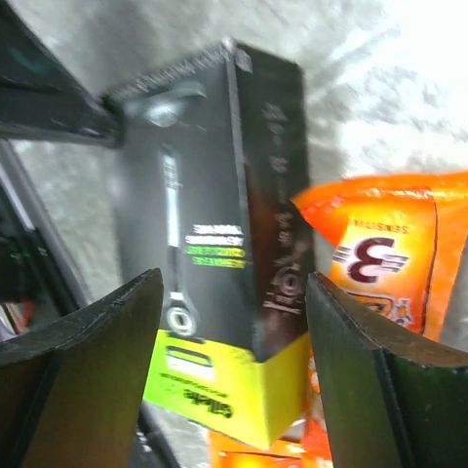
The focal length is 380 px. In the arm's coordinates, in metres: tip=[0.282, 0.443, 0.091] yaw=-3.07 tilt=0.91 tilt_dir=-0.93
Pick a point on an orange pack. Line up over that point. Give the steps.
Orange pack: pixel (397, 228)
Where the gripper would land: (263, 268)
Gap right in the image ≈ 0.051 m
Gap up in the image ≈ 0.019 m
Image right, in the arm's axes = (cos(yaw), sin(yaw)) = (cos(-3.07), sin(-3.07)) = (-0.997, -0.072)
Image up, in the arm's axes = (-sin(yaw), cos(yaw)) = (0.072, -0.997)
Move = gap right × image right + gap up × image up = 0.051 × (-0.997, -0.072) + 0.019 × (0.072, -0.997) = (-0.049, -0.023) m
New position = tip + move = (0.282, 0.443) + (-0.049, -0.023) = (0.233, 0.420) m
Length of the move = √((-0.049)² + (-0.023)²) = 0.054 m
Lined up to begin with (within 0.02 m)? 0.054 ≥ 0.02, so no
